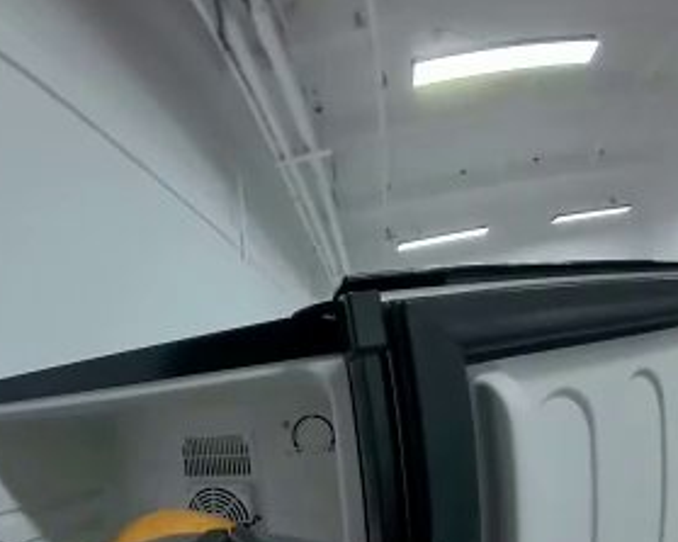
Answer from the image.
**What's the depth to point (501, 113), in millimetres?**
Around 3354 millimetres.

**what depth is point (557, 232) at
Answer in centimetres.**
Estimated at 472.7 centimetres.

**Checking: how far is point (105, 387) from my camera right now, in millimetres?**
Its depth is about 181 millimetres.

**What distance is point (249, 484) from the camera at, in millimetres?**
Approximately 335 millimetres.

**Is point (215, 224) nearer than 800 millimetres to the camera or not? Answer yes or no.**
no

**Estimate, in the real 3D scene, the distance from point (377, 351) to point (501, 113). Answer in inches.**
Around 151.7 inches, point to point.

